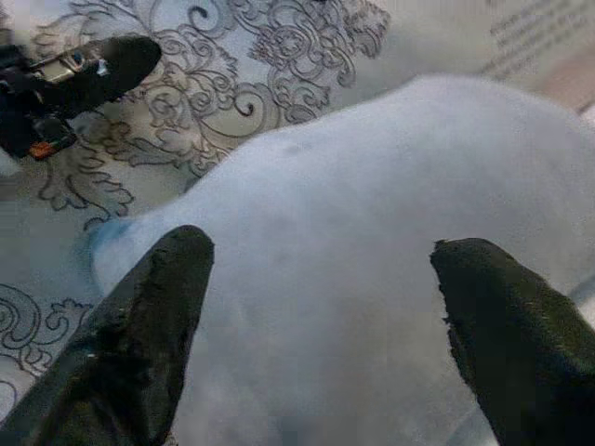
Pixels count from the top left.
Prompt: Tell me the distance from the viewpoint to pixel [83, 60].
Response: 23.6 centimetres

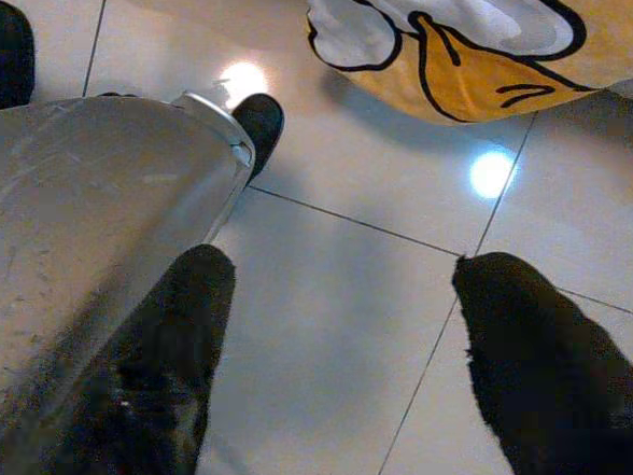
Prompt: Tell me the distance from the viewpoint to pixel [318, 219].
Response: 59.1 centimetres

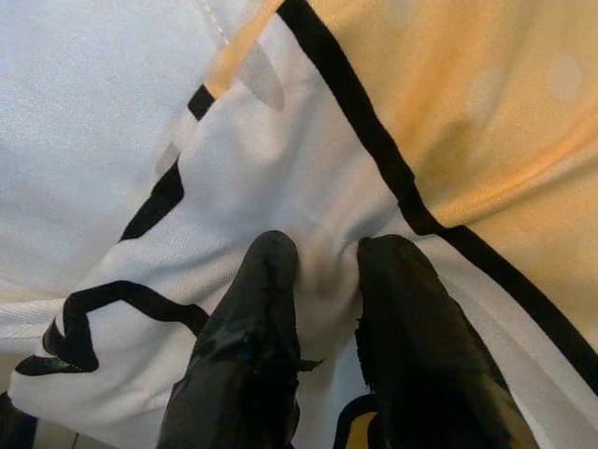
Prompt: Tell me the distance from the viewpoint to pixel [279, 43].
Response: 8.2 centimetres

